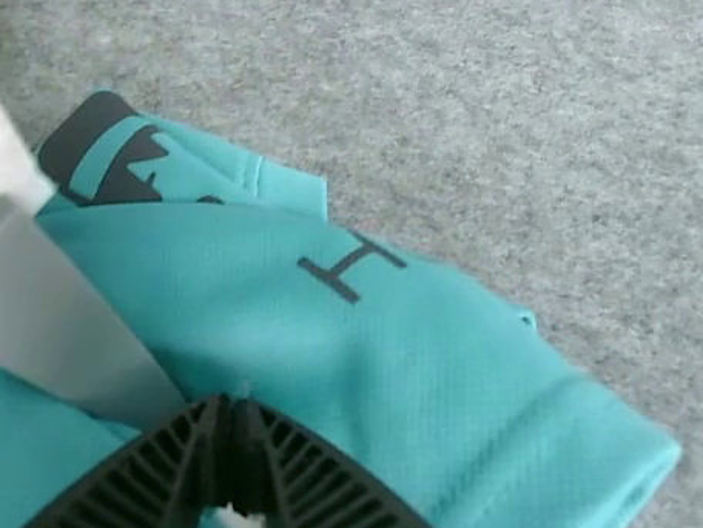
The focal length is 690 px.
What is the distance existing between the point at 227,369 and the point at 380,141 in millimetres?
108

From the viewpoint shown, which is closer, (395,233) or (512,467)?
(512,467)

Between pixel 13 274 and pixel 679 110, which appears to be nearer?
pixel 13 274

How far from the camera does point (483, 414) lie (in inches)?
5.13

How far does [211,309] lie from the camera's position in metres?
0.15

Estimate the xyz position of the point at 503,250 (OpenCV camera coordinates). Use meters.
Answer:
(0.045, -0.004, 0.209)

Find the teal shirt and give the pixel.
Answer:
(432,369)

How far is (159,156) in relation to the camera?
0.596 ft

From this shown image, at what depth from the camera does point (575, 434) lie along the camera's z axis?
12.5 centimetres

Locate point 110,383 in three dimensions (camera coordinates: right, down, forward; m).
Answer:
(-0.047, 0.023, 0.134)

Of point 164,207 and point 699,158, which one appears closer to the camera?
point 164,207

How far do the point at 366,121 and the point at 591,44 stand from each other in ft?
0.30

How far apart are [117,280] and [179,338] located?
0.02 metres

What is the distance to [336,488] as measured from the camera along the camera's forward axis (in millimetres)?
100

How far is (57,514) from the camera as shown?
0.289 ft

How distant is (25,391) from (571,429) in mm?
104

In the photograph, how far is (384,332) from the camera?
14.0 cm

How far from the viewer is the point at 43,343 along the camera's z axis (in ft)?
0.40
